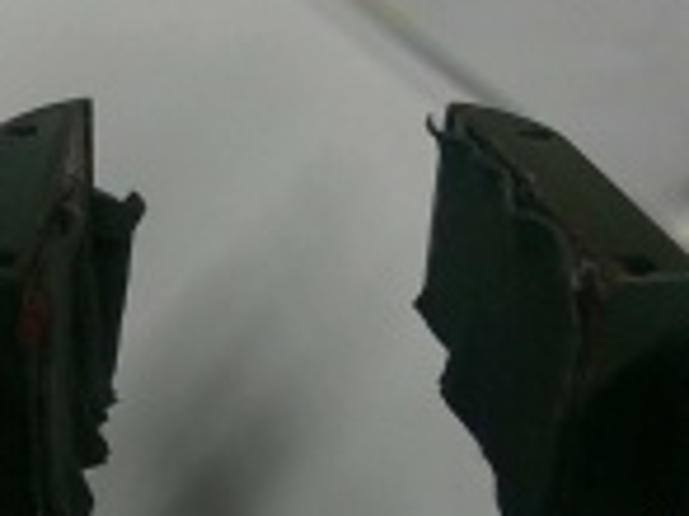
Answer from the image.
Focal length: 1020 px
Between the spot at (653, 114) and the spot at (53, 255), which is nearer the lens?
=> The spot at (53, 255)
how much further back is the spot at (114, 180) compared to the spot at (550, 274)
=> Around 2.6 in
Work out how far the spot at (517, 246) is from the camera's viewpoint.
=> Around 3.5 in
the camera and the spot at (255, 241) more than 3.2 in apart? Reply YES or NO.
=> YES
